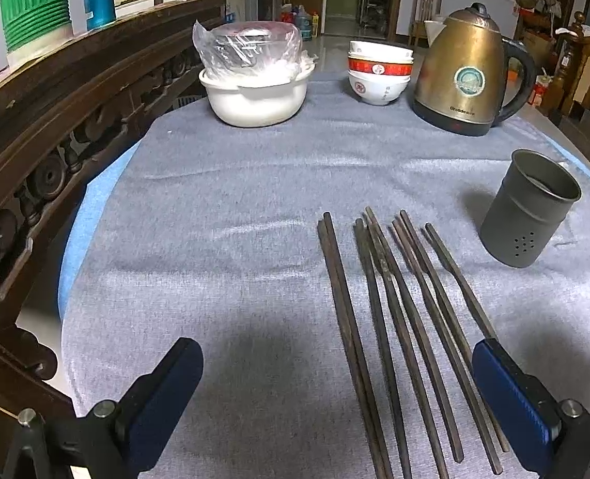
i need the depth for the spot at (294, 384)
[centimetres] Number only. 22.5
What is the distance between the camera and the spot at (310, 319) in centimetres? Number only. 26.4
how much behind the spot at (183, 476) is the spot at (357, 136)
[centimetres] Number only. 30.0
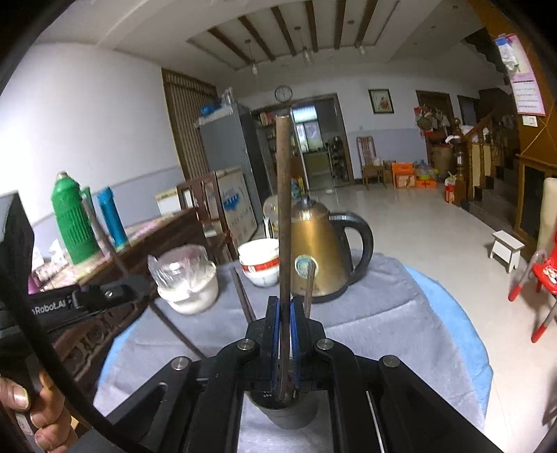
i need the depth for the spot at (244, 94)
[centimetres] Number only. 370.6
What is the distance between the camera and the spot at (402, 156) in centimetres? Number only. 372.4
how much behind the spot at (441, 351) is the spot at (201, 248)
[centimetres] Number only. 32.0
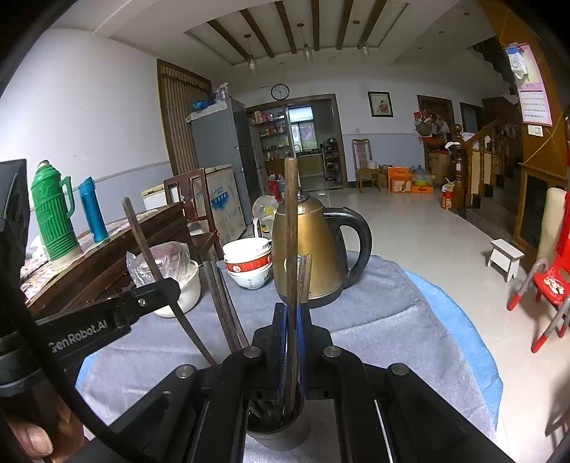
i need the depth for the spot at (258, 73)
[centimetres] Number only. 327.5
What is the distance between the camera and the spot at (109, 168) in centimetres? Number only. 125.2
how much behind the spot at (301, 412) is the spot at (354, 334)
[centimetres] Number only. 19.2
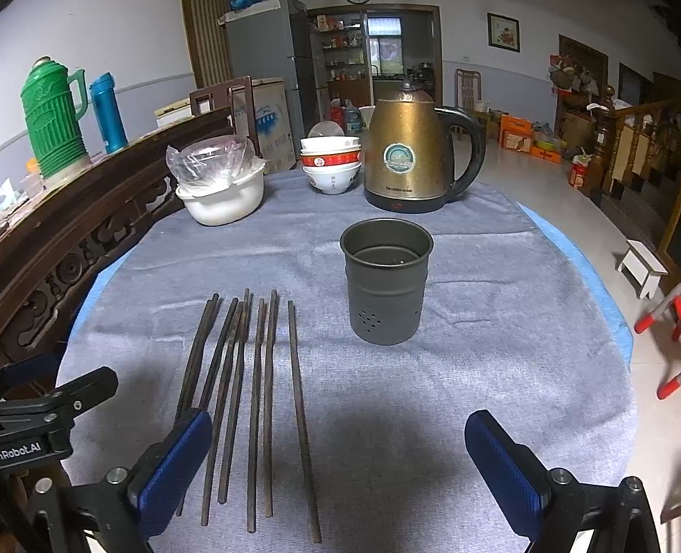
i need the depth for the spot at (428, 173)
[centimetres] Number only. 47.1
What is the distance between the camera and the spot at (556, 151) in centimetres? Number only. 307.1
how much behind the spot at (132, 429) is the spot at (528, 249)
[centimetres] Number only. 18.4
